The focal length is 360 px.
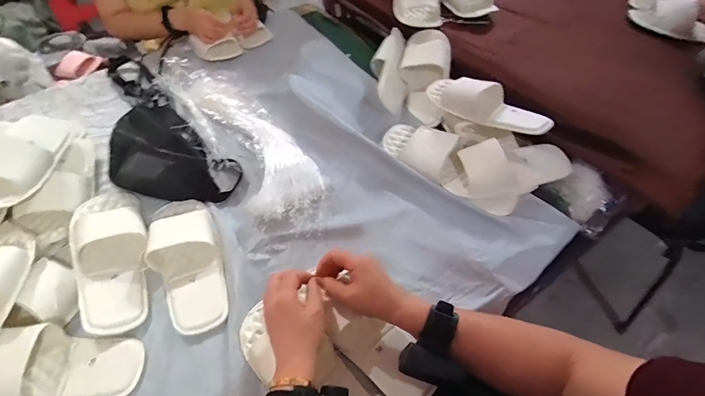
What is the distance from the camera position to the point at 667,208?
62.2cm

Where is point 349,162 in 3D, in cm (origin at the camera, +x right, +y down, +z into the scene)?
(-0.5, -6.7, 69.1)

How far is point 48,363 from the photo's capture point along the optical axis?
1.574 ft

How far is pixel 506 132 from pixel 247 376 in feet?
1.949

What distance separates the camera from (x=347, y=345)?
1.620 feet

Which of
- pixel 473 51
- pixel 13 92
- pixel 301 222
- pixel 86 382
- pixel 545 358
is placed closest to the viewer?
pixel 545 358

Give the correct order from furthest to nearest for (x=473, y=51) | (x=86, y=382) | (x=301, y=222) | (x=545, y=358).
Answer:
1. (x=473, y=51)
2. (x=301, y=222)
3. (x=86, y=382)
4. (x=545, y=358)

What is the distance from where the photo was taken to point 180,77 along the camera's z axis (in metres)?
0.797

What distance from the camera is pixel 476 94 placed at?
2.251ft

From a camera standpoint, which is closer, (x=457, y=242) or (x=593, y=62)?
(x=457, y=242)

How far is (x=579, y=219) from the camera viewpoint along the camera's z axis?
25.42 inches

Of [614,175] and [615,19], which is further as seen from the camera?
[615,19]

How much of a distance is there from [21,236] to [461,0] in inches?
42.40

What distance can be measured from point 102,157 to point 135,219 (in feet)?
0.688

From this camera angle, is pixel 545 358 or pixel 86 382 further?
pixel 86 382

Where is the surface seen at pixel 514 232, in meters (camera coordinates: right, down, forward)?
(0.275, 0.058, 0.617)

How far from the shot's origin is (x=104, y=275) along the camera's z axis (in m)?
0.540

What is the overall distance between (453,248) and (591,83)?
0.621 m

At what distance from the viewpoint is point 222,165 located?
685mm

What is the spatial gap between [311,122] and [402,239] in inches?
12.23

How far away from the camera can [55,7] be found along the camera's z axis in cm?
201.1

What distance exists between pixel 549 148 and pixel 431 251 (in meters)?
0.308

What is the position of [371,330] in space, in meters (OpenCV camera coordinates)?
(0.026, 0.183, 0.502)
